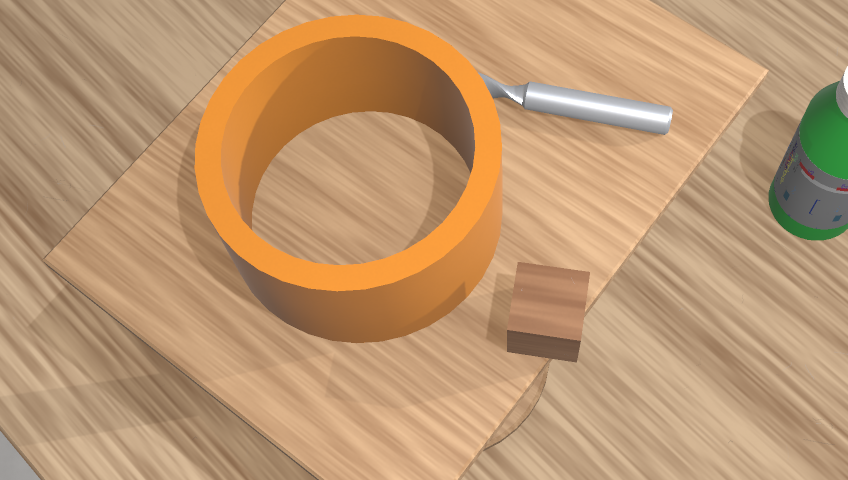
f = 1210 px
- Could you estimate how far the cube @ x=547, y=311 is from the camera? No need to be exact.
- Somewhere near 362 mm.
- Any idea how far the surface at x=195, y=109 is from the cube @ x=547, y=311? No need to be exact.
- Approximately 148 mm.
- Looking at this photo, what's the depth of the surface at x=451, y=171? No need to be exact.
- 407 mm.
- How far apart, point to point, are the surface at x=501, y=436 and the surface at x=537, y=392? No need to be exact.
- Estimated: 28 mm.
